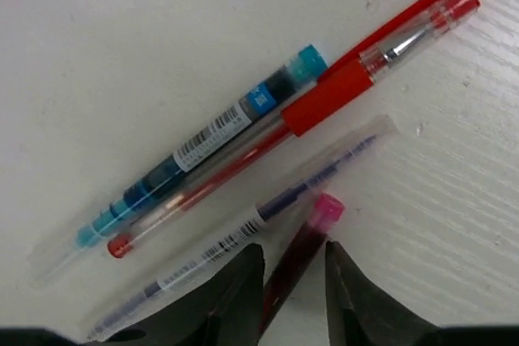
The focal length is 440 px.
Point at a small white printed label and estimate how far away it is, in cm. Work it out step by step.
Position in the image: (233, 121)
Edges: (177, 164), (244, 112)
Apparent size = sqrt((244 - 177)**2 + (164 - 112)**2) = 85 px
Real size ~ 2.9 cm
Distance from the camera = focal length * real size / apparent size = 440 * 2.9 / 85 = 15.0 cm
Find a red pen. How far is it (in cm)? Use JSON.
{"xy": [442, 8], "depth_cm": 12.5}
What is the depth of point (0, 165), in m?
0.169
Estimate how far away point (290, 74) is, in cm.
13.6
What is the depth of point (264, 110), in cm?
13.8
